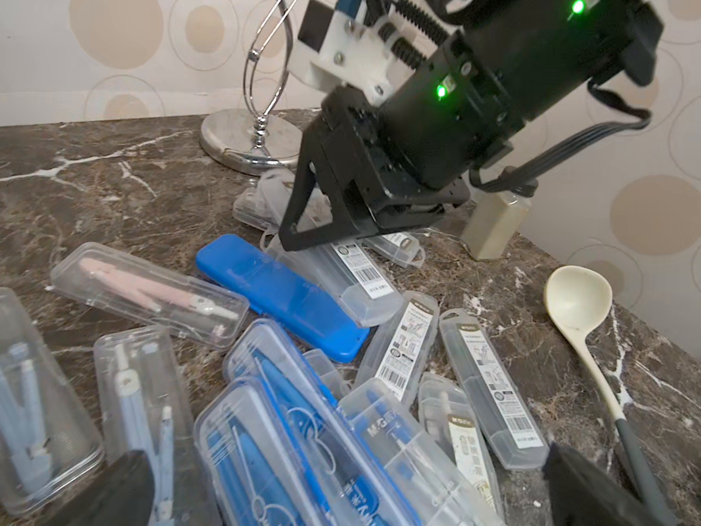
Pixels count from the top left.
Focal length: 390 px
Input: Does the left half of the photo contain more or less of the grey handle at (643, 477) than the right half?
(a) more
(b) less
Output: (b)
Input: A crop window starts centred on the image; to bring it closer to the grey handle, should it slide left or right?
(a) right
(b) left
Output: (a)
